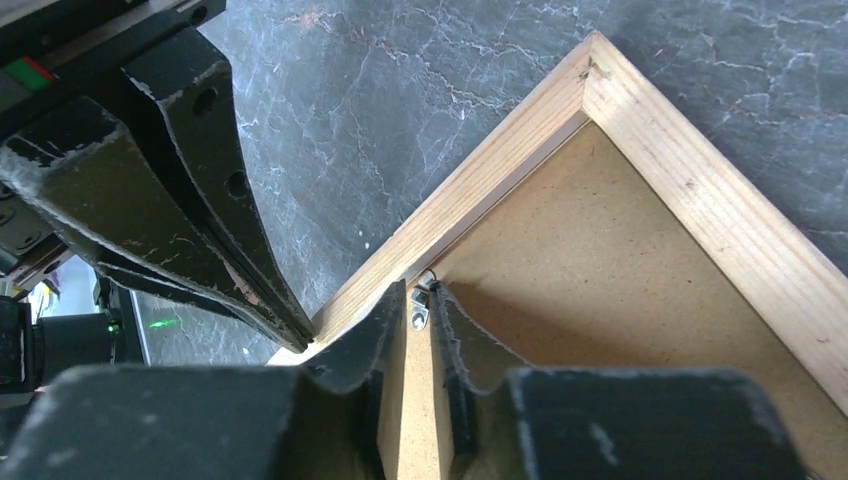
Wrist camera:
Centering the tool tip on the brown backing board located at (578, 272) calls for a sideways translation of 2 inches to the right.
Along the camera's viewing axis, the brown backing board located at (578, 272) is 5 inches out.
